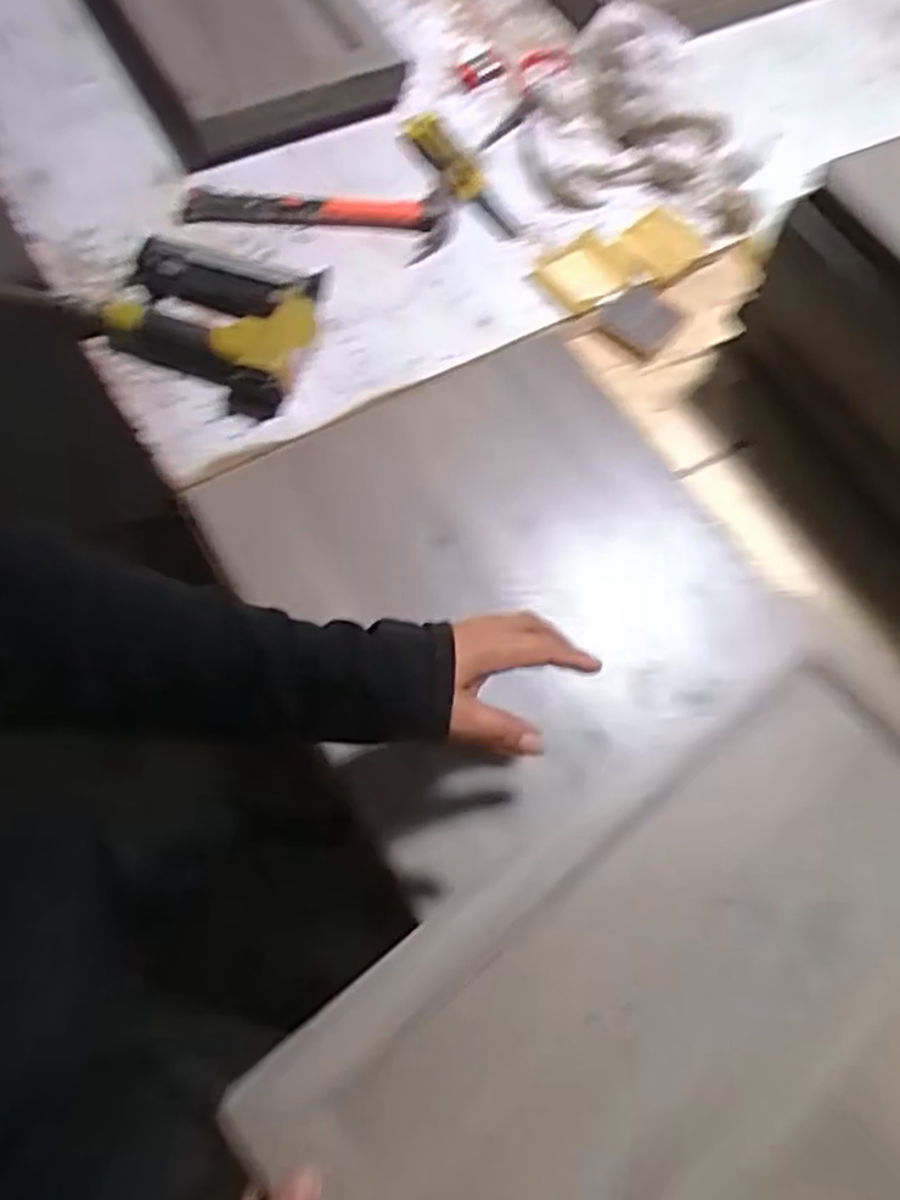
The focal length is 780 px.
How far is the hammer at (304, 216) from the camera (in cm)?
75.3
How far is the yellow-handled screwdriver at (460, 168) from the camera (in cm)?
79.2
